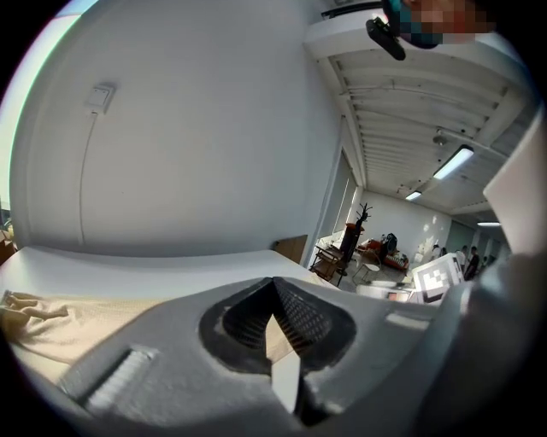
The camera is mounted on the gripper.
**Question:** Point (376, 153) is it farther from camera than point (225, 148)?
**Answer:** Yes

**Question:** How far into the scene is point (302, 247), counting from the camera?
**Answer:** In camera coordinates, point (302, 247) has a depth of 4.6 feet.

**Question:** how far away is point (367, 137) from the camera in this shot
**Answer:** Point (367, 137) lies at roughly 6.3 feet from the camera.

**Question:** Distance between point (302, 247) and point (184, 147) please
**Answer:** Straight-line distance, point (302, 247) to point (184, 147): 4.5 feet.

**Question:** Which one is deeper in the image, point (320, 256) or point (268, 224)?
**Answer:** Measured from the camera, the farther of point (268, 224) and point (320, 256) is point (320, 256).

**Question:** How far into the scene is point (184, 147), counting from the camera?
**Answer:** Point (184, 147) lies at roughly 1.3 feet from the camera.

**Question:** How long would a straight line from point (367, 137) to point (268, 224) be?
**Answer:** Measured point to point, point (367, 137) and point (268, 224) are 8.5 feet apart.

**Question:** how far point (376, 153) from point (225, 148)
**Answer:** The real-world distance between point (376, 153) and point (225, 148) is approximately 10.6 feet.

